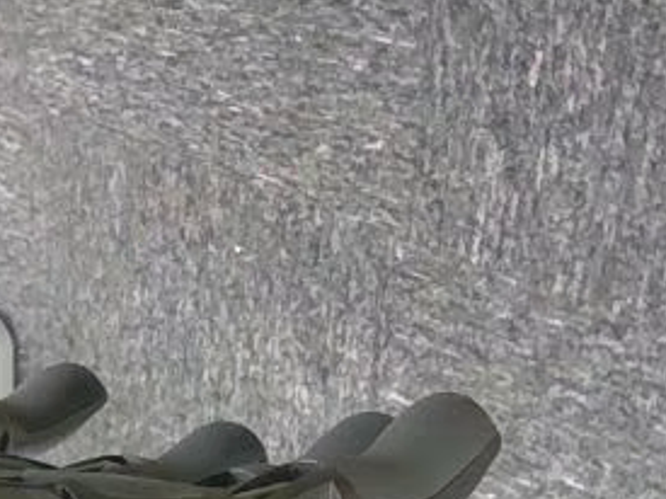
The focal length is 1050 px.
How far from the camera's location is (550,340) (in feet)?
2.54

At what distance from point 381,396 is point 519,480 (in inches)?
5.54

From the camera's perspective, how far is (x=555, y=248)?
75.5 centimetres

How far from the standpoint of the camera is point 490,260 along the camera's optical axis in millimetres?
798

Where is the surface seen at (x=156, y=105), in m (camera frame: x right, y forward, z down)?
(-0.180, 1.041, -0.145)

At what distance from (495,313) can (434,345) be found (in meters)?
0.07

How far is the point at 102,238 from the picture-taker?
3.802ft

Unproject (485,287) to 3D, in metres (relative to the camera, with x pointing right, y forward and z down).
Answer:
(0.112, 0.806, 0.029)

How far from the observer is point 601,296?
2.420ft

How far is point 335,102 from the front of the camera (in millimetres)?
868

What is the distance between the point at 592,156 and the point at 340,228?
247 millimetres

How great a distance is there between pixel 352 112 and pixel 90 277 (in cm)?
46.8

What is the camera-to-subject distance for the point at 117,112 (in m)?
1.09

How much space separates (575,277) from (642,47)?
0.538 ft

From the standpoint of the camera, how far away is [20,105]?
1221mm

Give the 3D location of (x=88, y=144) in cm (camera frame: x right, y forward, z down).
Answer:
(-27.3, 113.8, -11.7)

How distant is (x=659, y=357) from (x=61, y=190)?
2.393 ft

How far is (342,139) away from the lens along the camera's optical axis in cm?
87.2
